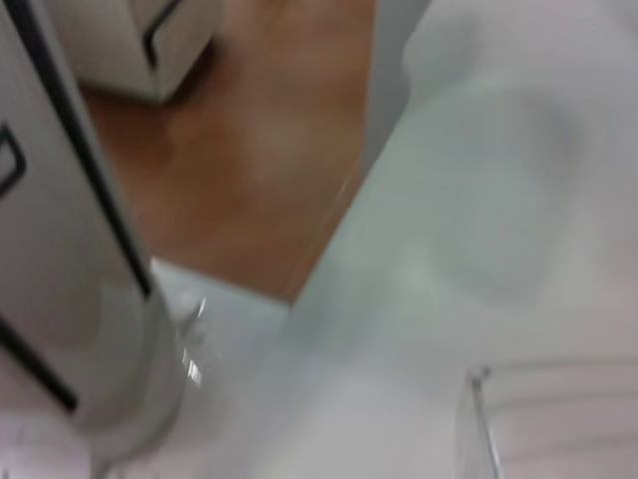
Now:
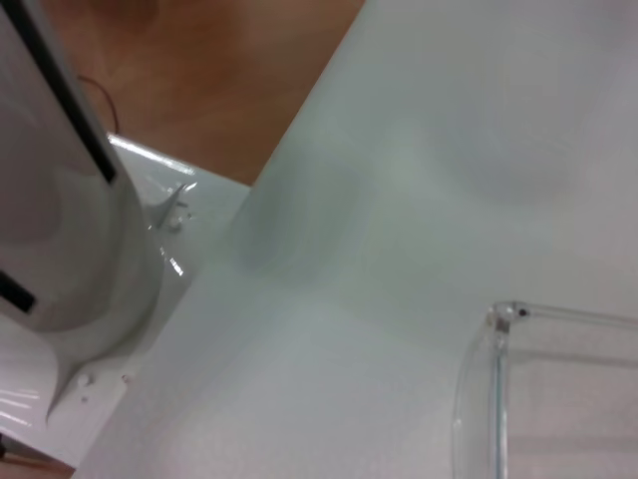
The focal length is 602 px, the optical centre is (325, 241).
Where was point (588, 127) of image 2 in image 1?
[558, 229]
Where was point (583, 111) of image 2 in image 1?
[553, 217]
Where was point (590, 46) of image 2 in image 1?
[555, 168]
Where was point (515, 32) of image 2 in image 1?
[496, 158]
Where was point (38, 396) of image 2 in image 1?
out of view
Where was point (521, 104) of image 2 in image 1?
[504, 213]
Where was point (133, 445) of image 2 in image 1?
out of view
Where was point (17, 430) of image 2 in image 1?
out of view
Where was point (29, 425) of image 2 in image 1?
out of view
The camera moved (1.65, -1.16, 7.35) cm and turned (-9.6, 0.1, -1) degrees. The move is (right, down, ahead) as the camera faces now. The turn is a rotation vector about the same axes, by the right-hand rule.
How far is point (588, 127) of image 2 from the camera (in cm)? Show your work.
Match in image 1: (558, 229)
Lens distortion: small
Corrected for the turn = (558, 229) rotated by (9.6, -0.1, 1) degrees = (562, 131)
Disparity in x = 562 − 588 = -26 px
Pixels from centre = 562 − 325 = 237 px
Depth = (focal length × move right − pixels from centre × move ahead) ÷ disparity = (602 × 1.65 − 237 × 7.35) ÷ (-26) = (993.3 − 1741.95) ÷ (-26) = -748.65 ÷ (-26) = 28.8 cm
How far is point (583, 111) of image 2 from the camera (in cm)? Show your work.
Match in image 1: (553, 217)
Lens distortion: small
Corrected for the turn = (553, 217) rotated by (9.6, -0.1, 1) degrees = (558, 118)
Disparity in x = 558 − 583 = -25 px
Pixels from centre = 558 − 325 = 233 px
Depth = (focal length × move right − pixels from centre × move ahead) ÷ disparity = (602 × 1.65 − 233 × 7.35) ÷ (-25) = (993.3 − 1712.55) ÷ (-25) = -719.25 ÷ (-25) = 28.8 cm
